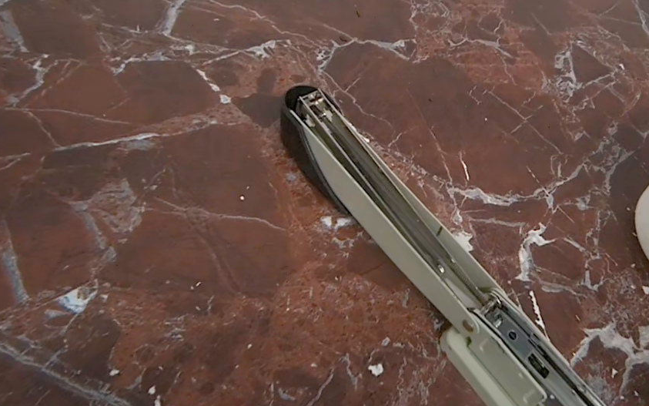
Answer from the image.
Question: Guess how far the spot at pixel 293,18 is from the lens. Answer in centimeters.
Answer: 34.7 centimeters

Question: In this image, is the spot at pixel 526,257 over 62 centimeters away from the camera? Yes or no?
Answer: no

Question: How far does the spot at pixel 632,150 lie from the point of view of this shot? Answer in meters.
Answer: 0.337 meters

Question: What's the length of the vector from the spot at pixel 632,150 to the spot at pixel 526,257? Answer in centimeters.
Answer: 14.2 centimeters

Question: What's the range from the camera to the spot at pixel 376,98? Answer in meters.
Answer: 0.320 meters

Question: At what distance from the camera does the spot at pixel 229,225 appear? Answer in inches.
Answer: 10.2 inches

